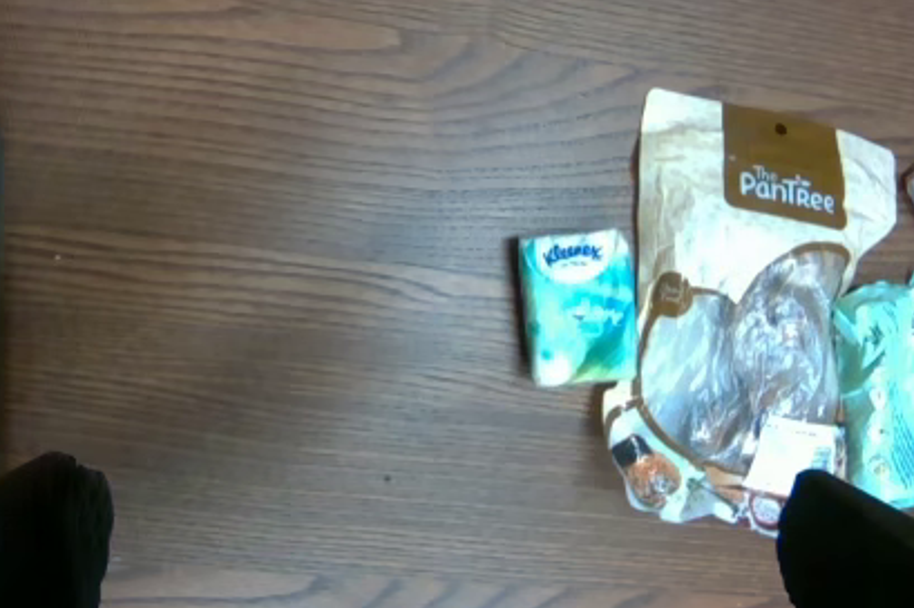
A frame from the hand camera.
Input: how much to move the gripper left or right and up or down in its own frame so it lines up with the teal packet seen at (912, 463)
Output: The alignment correction needed for the teal packet seen at (912, 463) in the tool frame is 25.5 centimeters to the right and 20.5 centimeters down.
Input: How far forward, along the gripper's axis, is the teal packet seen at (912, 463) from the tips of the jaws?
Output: About 22.4 centimeters, forward only.
